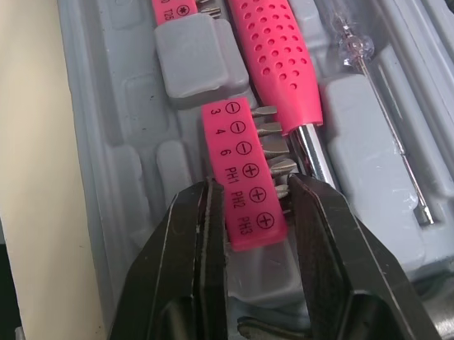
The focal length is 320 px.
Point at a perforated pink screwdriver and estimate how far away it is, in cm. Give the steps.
Pixel: (275, 51)
Endpoints: (251, 75), (309, 57)
Span in the image = √((309 − 251)² + (75 − 57)²) = 61 px
Physical span ≈ 2.1 cm
Distance from the camera = focal length × physical span ÷ span in the image = 320 × 2.1 ÷ 61 = 11.0 cm
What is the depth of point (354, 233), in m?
0.07
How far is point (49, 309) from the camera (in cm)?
11.6
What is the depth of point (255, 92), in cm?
12.0
